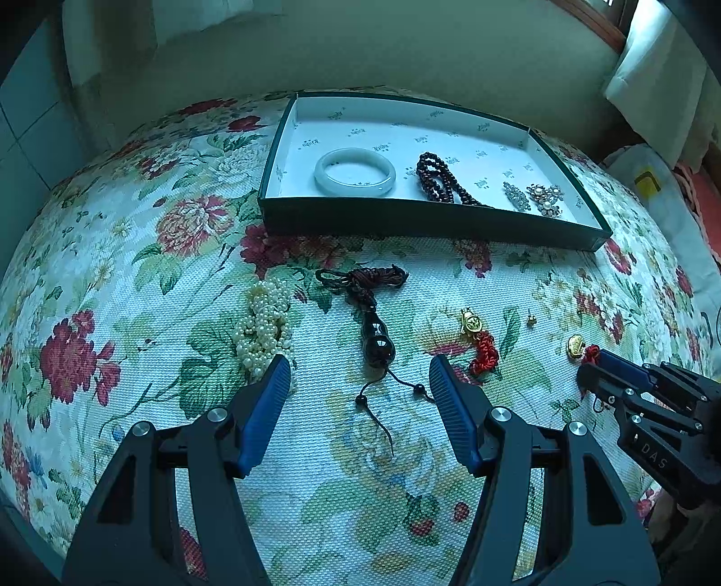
Seen from the camera, point <452, 282> lies at a depth of 18.2cm.
As far as I can tell, point <124, 239> is 17.6cm from the camera.
The estimated distance from point <499, 451> to point <188, 160> is 34.3cm.
Between point <494, 142> and point <176, 167>, the object deeper in the scene is point <494, 142>.
